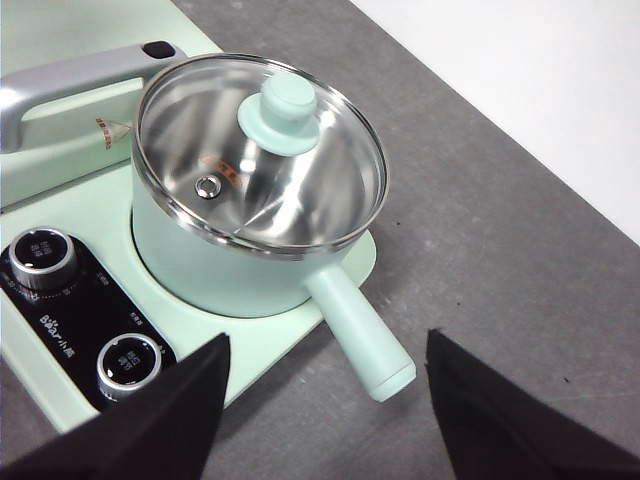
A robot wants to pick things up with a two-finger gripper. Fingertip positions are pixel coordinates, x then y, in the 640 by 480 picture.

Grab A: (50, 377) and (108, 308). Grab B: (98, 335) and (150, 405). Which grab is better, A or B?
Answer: B

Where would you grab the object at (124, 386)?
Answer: [[89, 354], [170, 374]]

